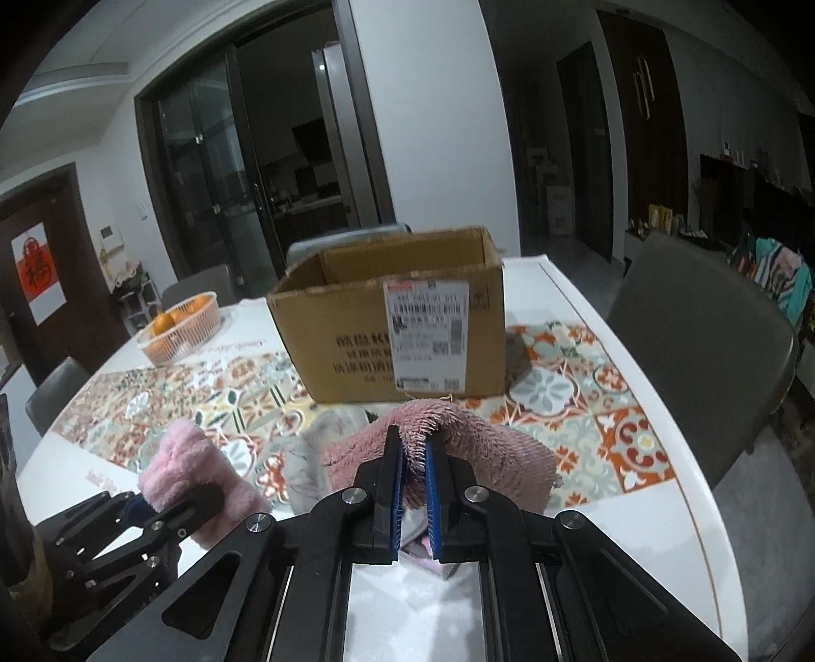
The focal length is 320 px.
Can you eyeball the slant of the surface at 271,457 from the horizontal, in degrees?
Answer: Approximately 0°.
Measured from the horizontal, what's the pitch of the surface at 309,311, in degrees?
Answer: Approximately 89°.
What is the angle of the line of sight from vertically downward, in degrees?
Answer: Approximately 60°.
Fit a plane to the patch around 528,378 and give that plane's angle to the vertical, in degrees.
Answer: Approximately 89°.
